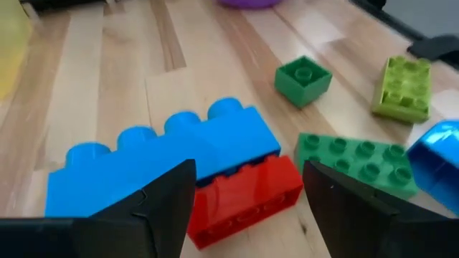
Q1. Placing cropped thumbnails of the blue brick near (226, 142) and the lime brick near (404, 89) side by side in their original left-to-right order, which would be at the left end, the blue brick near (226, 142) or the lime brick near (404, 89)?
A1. The blue brick.

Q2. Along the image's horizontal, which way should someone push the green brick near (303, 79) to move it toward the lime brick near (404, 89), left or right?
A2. Right.

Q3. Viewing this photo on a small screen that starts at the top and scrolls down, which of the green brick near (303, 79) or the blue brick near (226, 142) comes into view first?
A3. The green brick.

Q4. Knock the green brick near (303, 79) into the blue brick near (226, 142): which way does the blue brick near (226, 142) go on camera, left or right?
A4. Left.

